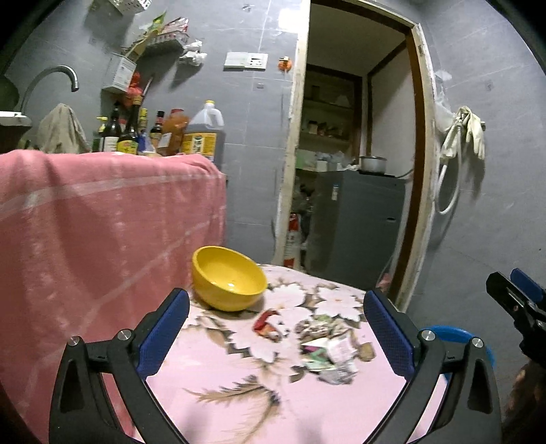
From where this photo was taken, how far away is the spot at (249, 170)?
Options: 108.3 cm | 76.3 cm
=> 76.3 cm
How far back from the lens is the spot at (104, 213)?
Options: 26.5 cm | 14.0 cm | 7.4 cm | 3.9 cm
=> 14.0 cm
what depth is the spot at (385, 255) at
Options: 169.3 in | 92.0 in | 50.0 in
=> 50.0 in
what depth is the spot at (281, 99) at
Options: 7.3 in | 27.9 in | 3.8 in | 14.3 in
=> 27.9 in
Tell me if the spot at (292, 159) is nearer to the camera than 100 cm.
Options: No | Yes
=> Yes
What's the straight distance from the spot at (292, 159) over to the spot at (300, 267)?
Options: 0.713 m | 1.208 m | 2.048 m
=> 1.208 m
